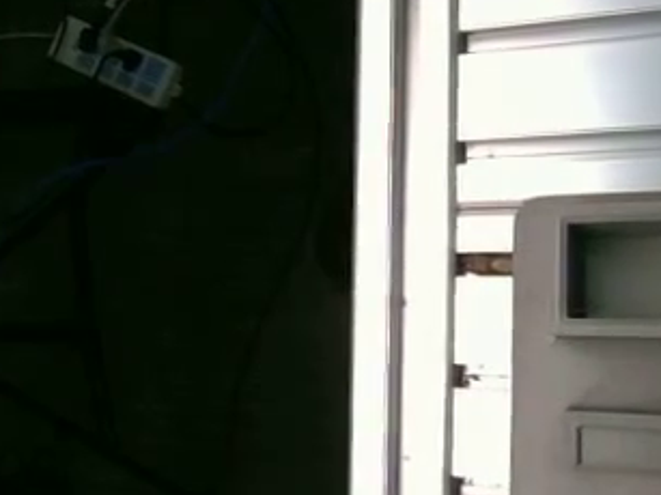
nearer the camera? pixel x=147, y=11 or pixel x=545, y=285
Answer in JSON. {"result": "pixel x=545, y=285"}
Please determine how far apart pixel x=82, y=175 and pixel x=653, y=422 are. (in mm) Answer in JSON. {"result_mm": 1088}
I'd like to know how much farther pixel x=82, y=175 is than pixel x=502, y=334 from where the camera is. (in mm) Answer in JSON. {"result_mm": 952}
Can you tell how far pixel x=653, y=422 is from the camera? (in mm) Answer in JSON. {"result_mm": 233}
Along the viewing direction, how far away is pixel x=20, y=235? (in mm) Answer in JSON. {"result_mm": 1241}
